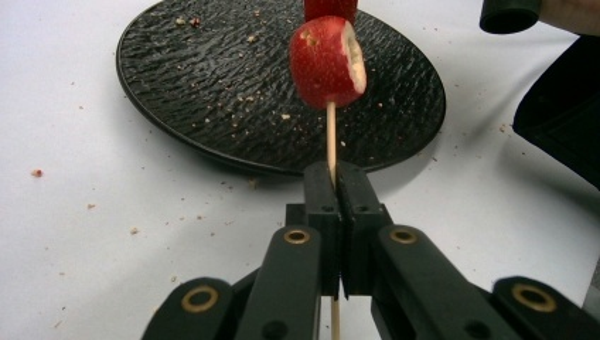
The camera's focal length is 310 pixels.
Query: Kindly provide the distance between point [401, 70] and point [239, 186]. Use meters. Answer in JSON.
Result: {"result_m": 0.152}
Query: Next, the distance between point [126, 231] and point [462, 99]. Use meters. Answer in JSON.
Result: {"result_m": 0.248}
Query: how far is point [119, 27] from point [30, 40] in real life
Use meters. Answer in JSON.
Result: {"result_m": 0.055}
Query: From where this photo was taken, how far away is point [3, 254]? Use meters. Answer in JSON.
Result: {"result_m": 0.117}
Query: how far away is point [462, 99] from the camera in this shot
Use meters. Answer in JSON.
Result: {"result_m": 0.245}
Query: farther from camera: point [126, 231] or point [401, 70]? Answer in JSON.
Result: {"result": "point [401, 70]"}
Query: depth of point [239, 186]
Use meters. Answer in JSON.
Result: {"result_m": 0.155}
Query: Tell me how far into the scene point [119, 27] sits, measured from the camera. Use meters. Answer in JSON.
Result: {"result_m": 0.229}
